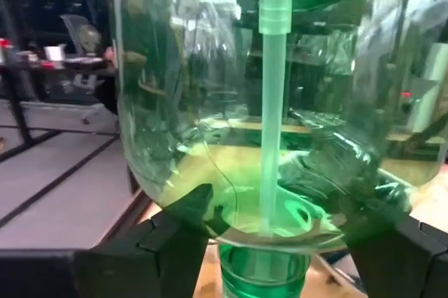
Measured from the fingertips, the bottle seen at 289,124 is 5.0 centimetres away.
